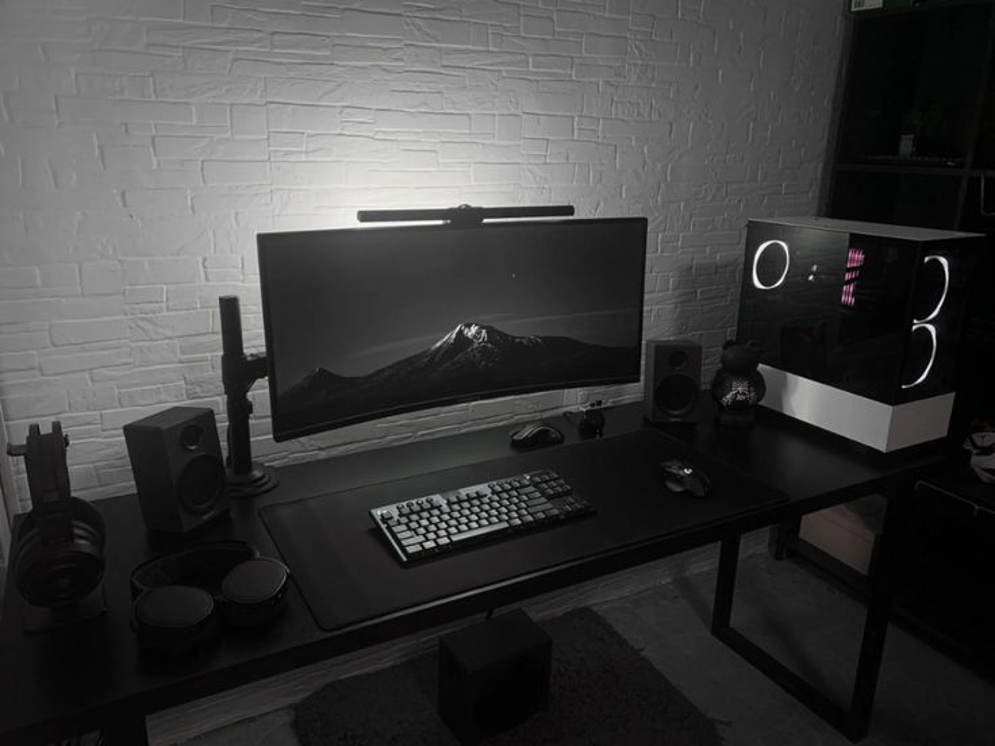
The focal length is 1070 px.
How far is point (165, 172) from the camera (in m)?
2.003
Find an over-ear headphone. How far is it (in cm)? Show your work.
Position in the image: (56, 529)
Opposite edges: (37, 425), (64, 607)
Apparent span = sqrt((64 - 37)^2 + (607 - 425)^2) = 184 px
Physical span ≈ 27.2 cm
Depth = focal length * physical span / apparent span = 1070 * 27.2 / 184 = 158.2 cm
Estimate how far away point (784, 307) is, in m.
2.421
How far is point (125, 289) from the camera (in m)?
2.023
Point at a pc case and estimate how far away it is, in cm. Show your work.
Position in the image: (859, 323)
Opposite edges: (761, 220), (948, 426)
Apparent span = sqrt((948 - 761)^2 + (426 - 220)^2) = 278 px
Physical span ≈ 58.4 cm
Depth = focal length * physical span / apparent span = 1070 * 58.4 / 278 = 224.8 cm
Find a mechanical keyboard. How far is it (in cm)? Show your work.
Position in the image: (477, 512)
Opposite edges: (383, 531), (586, 502)
Apparent span = sqrt((586 - 383)^2 + (531 - 502)^2) = 205 px
Physical span ≈ 35.6 cm
Depth = focal length * physical span / apparent span = 1070 * 35.6 / 205 = 185.8 cm
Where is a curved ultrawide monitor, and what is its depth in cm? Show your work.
Position in the image: (446, 315)
Opposite edges: (268, 337), (641, 291)
Apparent span = sqrt((641 - 268)^2 + (337 - 291)^2) = 376 px
Physical span ≈ 72.0 cm
Depth = focal length * physical span / apparent span = 1070 * 72.0 / 376 = 204.9 cm
